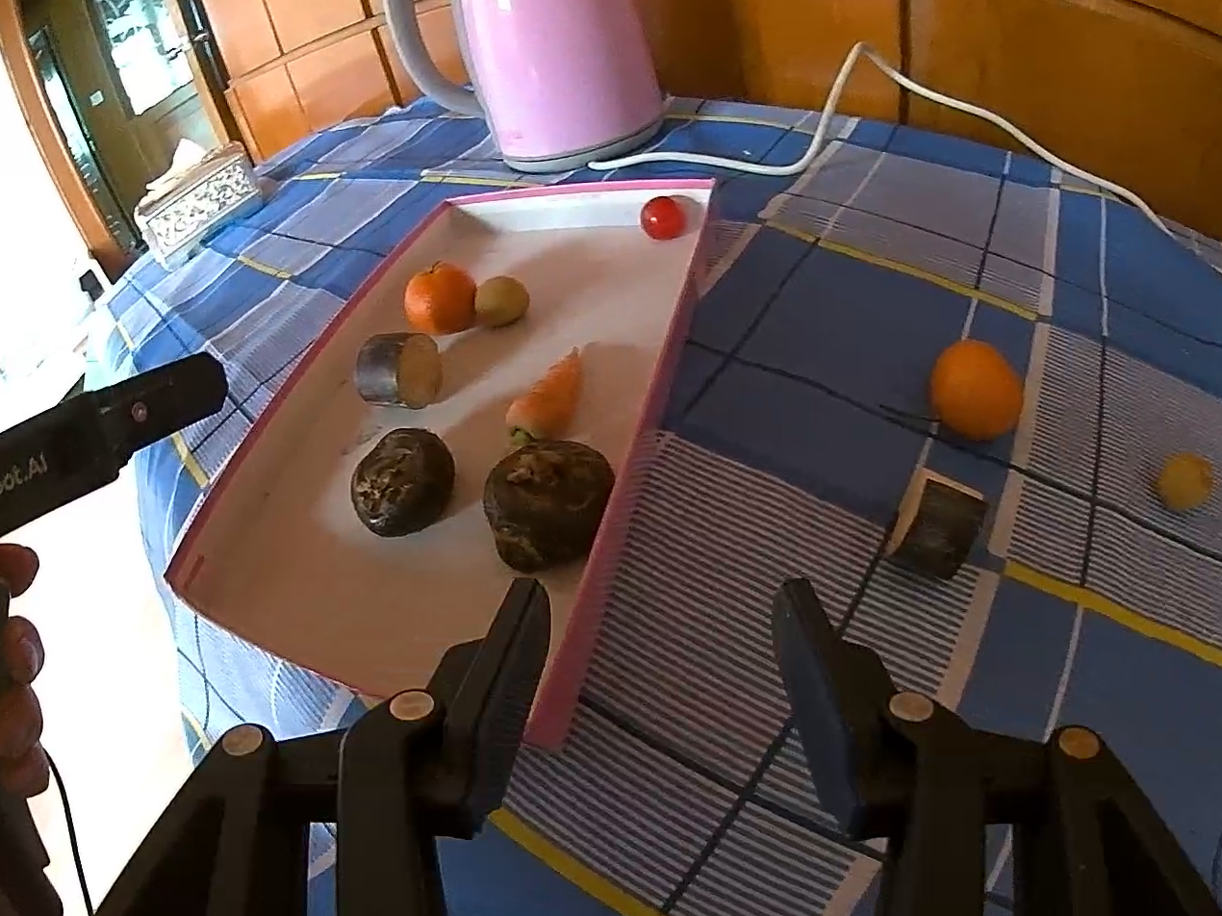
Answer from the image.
Q1. Would the robot find the dark rough round fruit near <547, 494> too wide for its fingers, which open to 0.76in?
(a) Yes
(b) No
A1. a

Q2. To end up at the pink-rimmed tray near <279, 559>, should the dark rough round fruit near <547, 494> be nudged left or right?
(a) right
(b) left
A2. b

